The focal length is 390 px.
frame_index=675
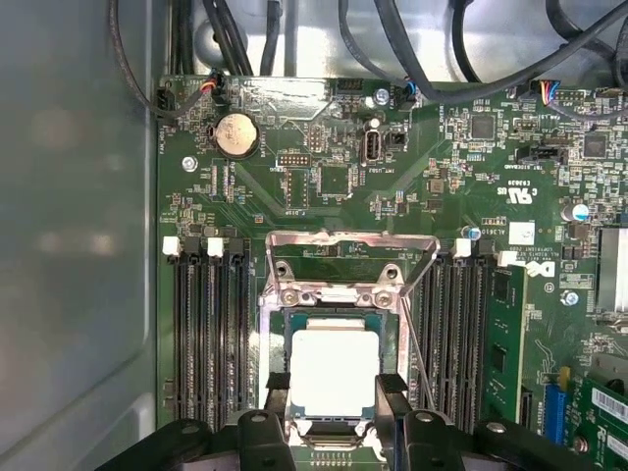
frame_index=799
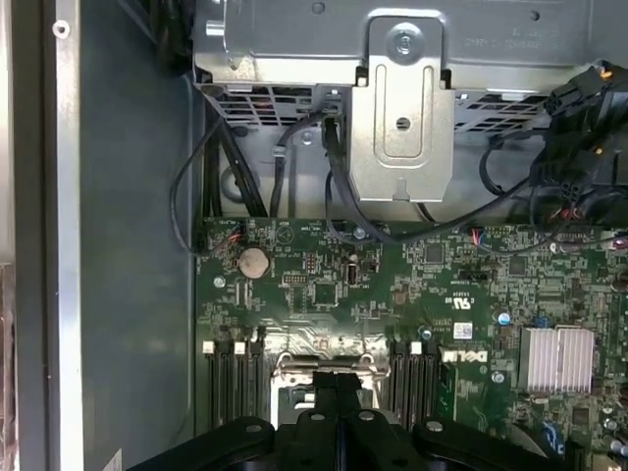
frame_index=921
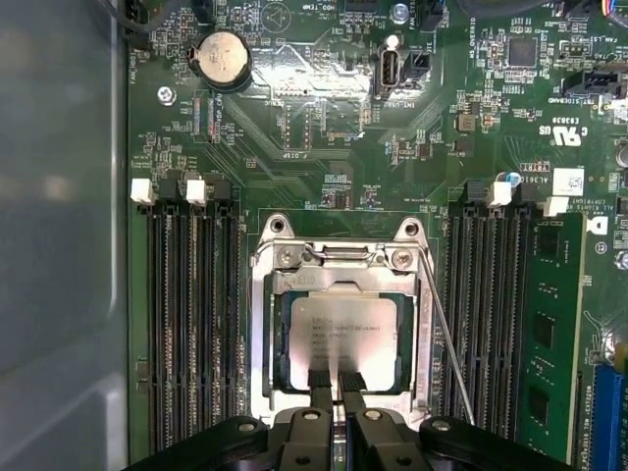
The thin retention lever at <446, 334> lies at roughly 0.17 meters from the camera.
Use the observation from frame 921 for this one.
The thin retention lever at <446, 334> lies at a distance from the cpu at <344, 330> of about 0.05 meters.
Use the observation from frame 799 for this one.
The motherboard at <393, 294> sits 0.27 meters from the camera.
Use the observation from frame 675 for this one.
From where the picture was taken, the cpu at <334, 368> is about 0.19 meters away.
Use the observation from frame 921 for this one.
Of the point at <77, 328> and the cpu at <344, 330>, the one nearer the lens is the point at <77, 328>.
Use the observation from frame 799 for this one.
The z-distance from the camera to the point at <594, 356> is 0.27 meters.
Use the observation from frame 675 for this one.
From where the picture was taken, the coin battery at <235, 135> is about 0.19 meters away.
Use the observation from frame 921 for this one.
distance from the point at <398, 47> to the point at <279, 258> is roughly 0.10 meters
